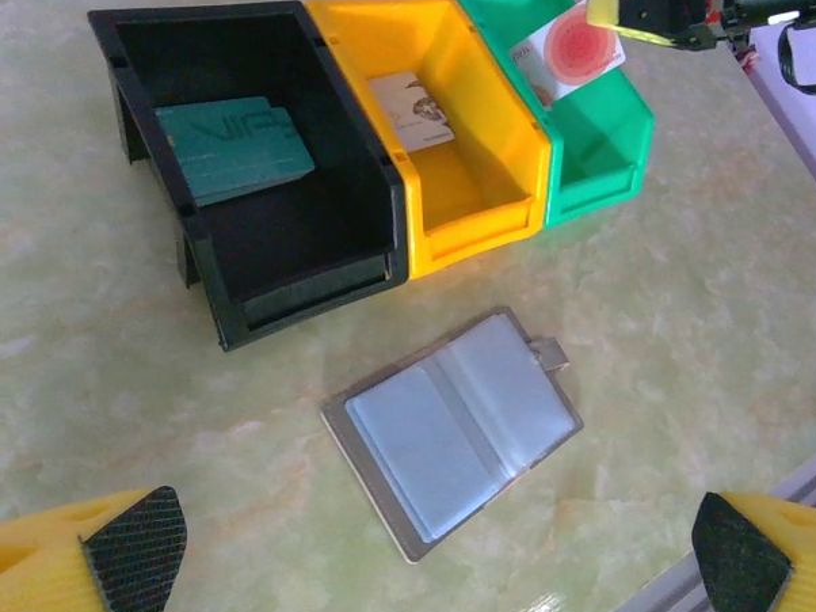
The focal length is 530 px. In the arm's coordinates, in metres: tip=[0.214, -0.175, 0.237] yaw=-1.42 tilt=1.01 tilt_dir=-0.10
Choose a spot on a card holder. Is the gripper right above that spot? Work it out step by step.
Card holder: at (453, 433)
Spot straight below the gripper: (283, 541)
Offset right in the picture ≈ 0.095 m
Offset up in the picture ≈ 0.065 m
Picture right, in the arm's axes = (cos(yaw), sin(yaw)) = (cos(-1.42), sin(-1.42)) = (0.150, -0.989)
Picture up, in the arm's axes = (-sin(yaw), cos(yaw)) = (0.989, 0.150)
Move = offset right × picture right + offset up × picture up = 0.095 × (0.150, -0.989) + 0.065 × (0.989, 0.150) = (0.079, -0.084) m
Target = tip + move = (0.214, -0.175) + (0.079, -0.084) = (0.293, -0.259) m
Length of the move = √(0.079² + (-0.084)²) = 0.115 m
Lined up (within 0.02 m)? 0.115 ≥ 0.02, so no
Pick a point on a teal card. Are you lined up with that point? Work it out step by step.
Teal card: at (233, 147)
Spot straight below the gripper: (283, 541)
Offset right in the picture ≈ -0.067 m
Offset up in the picture ≈ 0.235 m
Picture right, in the arm's axes = (cos(yaw), sin(yaw)) = (cos(-1.42), sin(-1.42)) = (0.150, -0.989)
Picture up, in the arm's axes = (-sin(yaw), cos(yaw)) = (0.989, 0.150)
Move = offset right × picture right + offset up × picture up = -0.067 × (0.150, -0.989) + 0.235 × (0.989, 0.150) = (0.222, 0.102) m
Target = tip + move = (0.214, -0.175) + (0.222, 0.102) = (0.436, -0.073) m
Length of the move = √(0.222² + 0.102²) = 0.244 m
Lined up (within 0.02 m)? 0.244 ≥ 0.02, so no
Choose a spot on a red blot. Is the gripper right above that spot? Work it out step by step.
Red blot: at (578, 48)
Spot straight below the gripper: (283, 541)
Offset right in the picture ≈ 0.156 m
Offset up in the picture ≈ 0.339 m
Picture right, in the arm's axes = (cos(yaw), sin(yaw)) = (cos(-1.42), sin(-1.42)) = (0.150, -0.989)
Picture up, in the arm's axes = (-sin(yaw), cos(yaw)) = (0.989, 0.150)
Move = offset right × picture right + offset up × picture up = 0.156 × (0.150, -0.989) + 0.339 × (0.989, 0.150) = (0.359, -0.103) m
Target = tip + move = (0.214, -0.175) + (0.359, -0.103) = (0.573, -0.278) m
Length of the move = √(0.359² + (-0.103)²) = 0.373 m
Lined up (within 0.02 m)? 0.373 ≥ 0.02, so no
